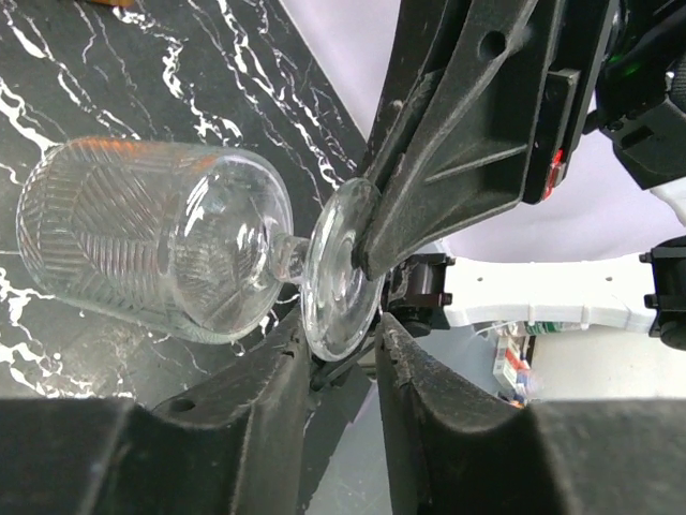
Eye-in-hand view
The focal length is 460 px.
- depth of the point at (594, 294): 439 mm
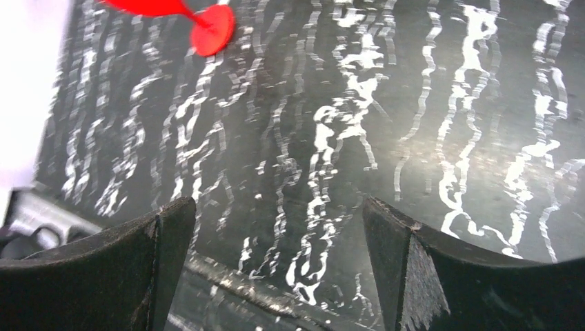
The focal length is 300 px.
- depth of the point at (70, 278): 64 mm
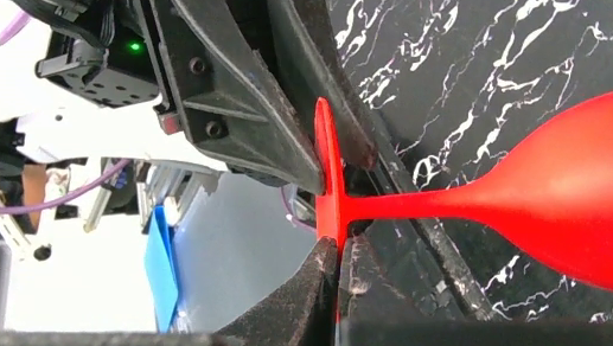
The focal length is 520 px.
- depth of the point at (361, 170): 206 mm
